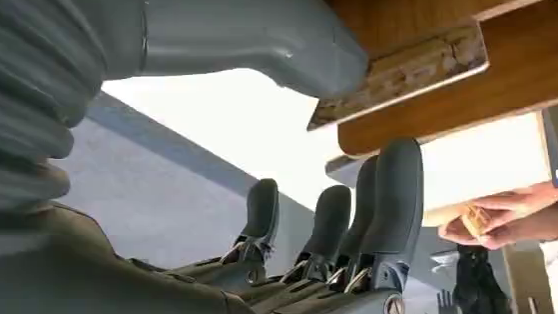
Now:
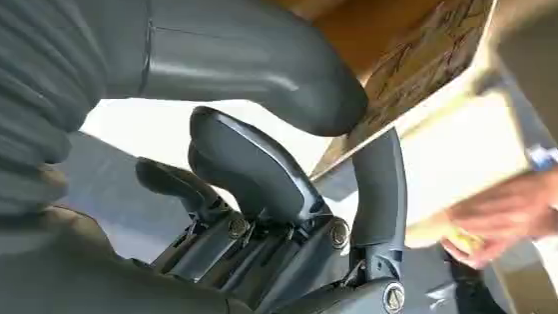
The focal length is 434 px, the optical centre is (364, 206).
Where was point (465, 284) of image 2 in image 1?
[469, 257]
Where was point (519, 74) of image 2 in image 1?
[552, 112]
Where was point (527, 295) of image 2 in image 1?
[528, 280]
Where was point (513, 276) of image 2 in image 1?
[519, 257]
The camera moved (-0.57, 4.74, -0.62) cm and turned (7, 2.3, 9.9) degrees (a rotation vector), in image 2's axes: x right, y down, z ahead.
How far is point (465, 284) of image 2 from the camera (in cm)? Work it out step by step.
Same point in image 1: (469, 257)
Lens distortion: small
Without the rotation = (469, 257) rotated by (-7, -2.3, -9.9) degrees = (464, 293)
Disparity in y = 293 - 284 = 9 px, too small to triangulate
Depth by eye ≈ 213.0 cm
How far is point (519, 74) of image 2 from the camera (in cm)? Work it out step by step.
Same point in image 1: (552, 112)
Lens distortion: small
Without the rotation = (552, 112) rotated by (-7, -2.3, -9.9) degrees = (514, 139)
Disparity in y = 139 - 74 = 65 px
Pixels from centre = 139 - 206 = -67 px
Depth = (focal length · move down - pixels from centre · move ahead) / disparity = (434 · 4.74 - (-67) · (-0.62)) / 65 = (2057.16 - 41.54) / 65 = 2015.62 / 65 = 31.0 cm
